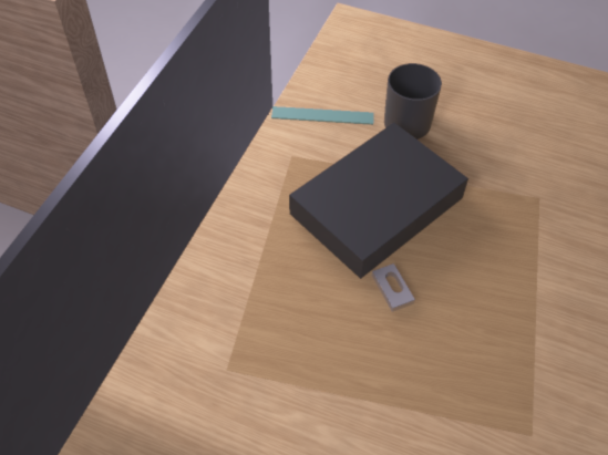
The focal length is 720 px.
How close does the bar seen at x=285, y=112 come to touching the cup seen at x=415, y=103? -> 20 millimetres
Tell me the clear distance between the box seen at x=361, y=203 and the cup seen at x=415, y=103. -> 15 millimetres
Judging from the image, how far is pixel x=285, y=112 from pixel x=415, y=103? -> 257 millimetres
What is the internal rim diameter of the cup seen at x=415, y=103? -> 90 millimetres
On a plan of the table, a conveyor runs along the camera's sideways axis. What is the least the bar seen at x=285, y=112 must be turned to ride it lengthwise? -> 5 deg
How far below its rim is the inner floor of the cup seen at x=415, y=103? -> 97 millimetres
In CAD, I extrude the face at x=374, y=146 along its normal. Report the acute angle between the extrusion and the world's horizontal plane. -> 90 deg
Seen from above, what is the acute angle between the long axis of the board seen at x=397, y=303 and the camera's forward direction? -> 23 deg
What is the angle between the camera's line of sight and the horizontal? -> 55 deg
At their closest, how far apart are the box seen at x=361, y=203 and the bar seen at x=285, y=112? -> 54 millimetres
